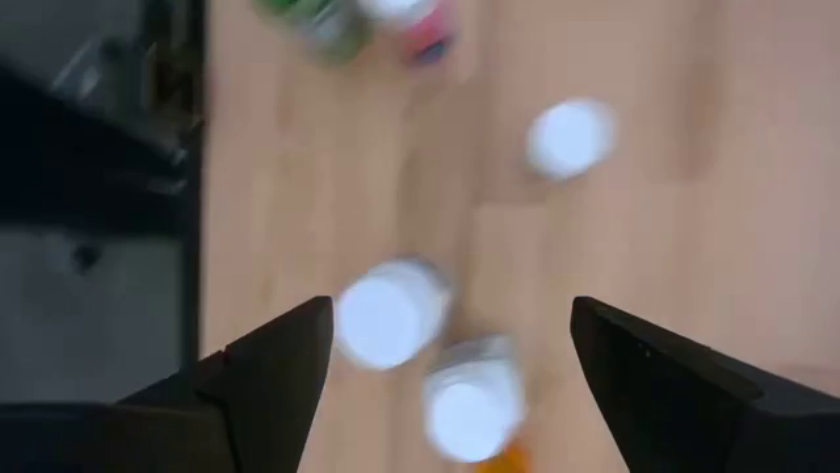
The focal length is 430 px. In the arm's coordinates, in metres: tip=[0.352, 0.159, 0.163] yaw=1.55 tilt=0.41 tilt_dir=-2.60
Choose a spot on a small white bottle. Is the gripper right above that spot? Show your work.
Small white bottle: pixel (391, 306)
Where the gripper would land: (491, 264)
Offset right in the picture ≈ -0.037 m
Offset up in the picture ≈ -0.013 m
Picture right, in the arm's axes = (cos(yaw), sin(yaw)) = (cos(1.55), sin(1.55)) = (0.021, 1.000)
Picture up, in the arm's axes = (-sin(yaw), cos(yaw)) = (-1.000, 0.021)
Move = offset right · picture right + offset up · picture up = -0.037 · (0.021, 1.000) + (-0.013) · (-1.000, 0.021) = (0.012, -0.037) m
New position = tip + move = (0.352, 0.159) + (0.012, -0.037) = (0.364, 0.122) m
Length of the move = √(0.012² + (-0.037)²) = 0.039 m
Lined up (within 0.02 m)? 0.039 ≥ 0.02, so no
